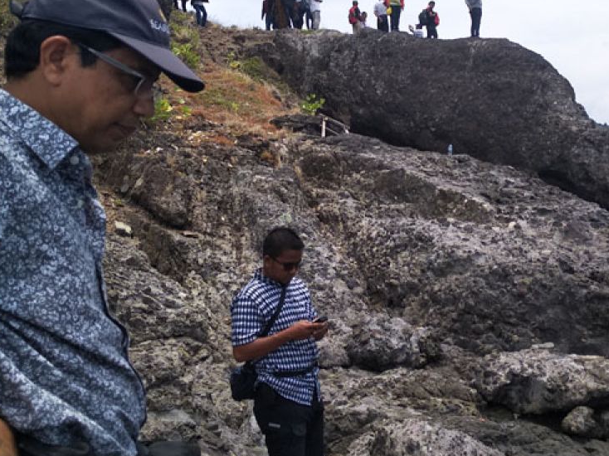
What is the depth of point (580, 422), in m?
5.367
